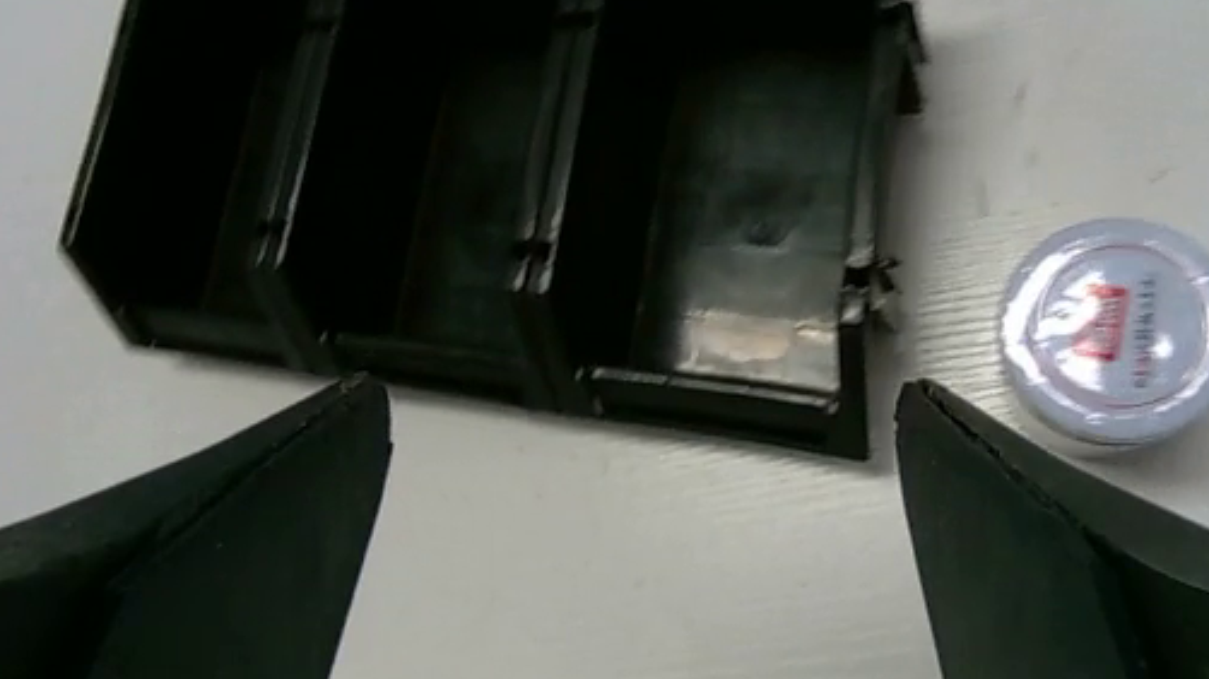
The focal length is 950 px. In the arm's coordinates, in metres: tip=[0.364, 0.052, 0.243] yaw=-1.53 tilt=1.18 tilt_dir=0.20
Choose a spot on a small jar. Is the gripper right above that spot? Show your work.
Small jar: pixel (1116, 328)
Spot straight below the gripper: (875, 487)
Offset right in the picture ~ 0.081 m
Offset up in the picture ~ 0.035 m
Picture right, in the arm's axes = (cos(yaw), sin(yaw)) = (cos(-1.53), sin(-1.53)) = (0.041, -0.999)
Picture up, in the arm's axes = (-sin(yaw), cos(yaw)) = (0.999, 0.041)
Move = offset right * picture right + offset up * picture up = 0.081 * (0.041, -0.999) + 0.035 * (0.999, 0.041) = (0.038, -0.079) m
Goal = tip + move = (0.364, 0.052) + (0.038, -0.079) = (0.402, -0.027) m
Length of the move = sqrt(0.038**2 + (-0.079)**2) = 0.088 m
Lined up (within 0.02 m)? 0.088 >= 0.02, so no
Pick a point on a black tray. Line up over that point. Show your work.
Black tray: pixel (574, 184)
Spot straight below the gripper: (875, 487)
Offset right in the picture ~ -0.092 m
Offset up in the picture ~ 0.105 m
Picture right, in the arm's axes = (cos(yaw), sin(yaw)) = (cos(-1.53), sin(-1.53)) = (0.041, -0.999)
Picture up, in the arm's axes = (-sin(yaw), cos(yaw)) = (0.999, 0.041)
Move = offset right * picture right + offset up * picture up = -0.092 * (0.041, -0.999) + 0.105 * (0.999, 0.041) = (0.101, 0.096) m
Goal = tip + move = (0.364, 0.052) + (0.101, 0.096) = (0.465, 0.148) m
Length of the move = sqrt(0.101**2 + 0.096**2) = 0.139 m
Lined up before moving (within 0.02 m)? 0.139 >= 0.02, so no
